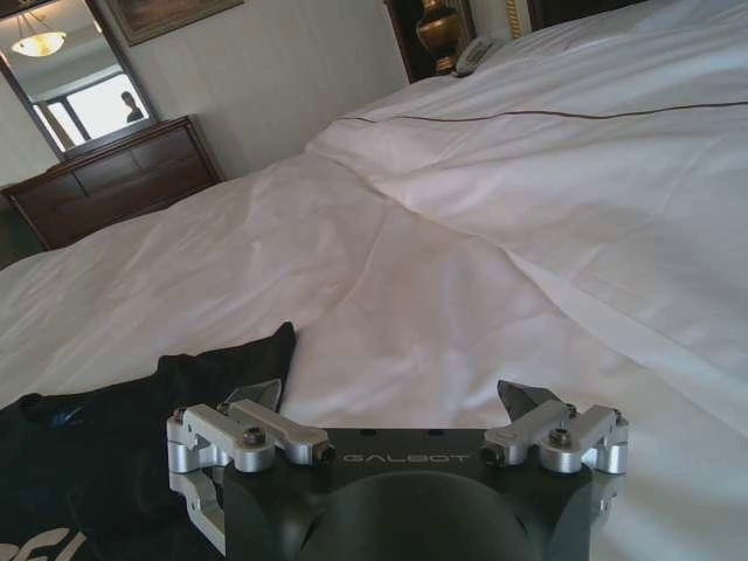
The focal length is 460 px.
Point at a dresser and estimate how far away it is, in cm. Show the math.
Pixel: (136, 175)
Edges: (26, 220), (205, 148)
Span in pixels = √((205 − 26)² + (220 − 148)²) = 193 px
True span ≈ 115.0 cm
Depth = focal length × true span / span in pixels = 460 × 115.0 / 193 = 274.1 cm
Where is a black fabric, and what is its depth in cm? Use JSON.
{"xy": [84, 464], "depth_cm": 38.6}
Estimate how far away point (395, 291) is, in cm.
43.3
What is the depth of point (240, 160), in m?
3.388
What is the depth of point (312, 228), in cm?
70.9
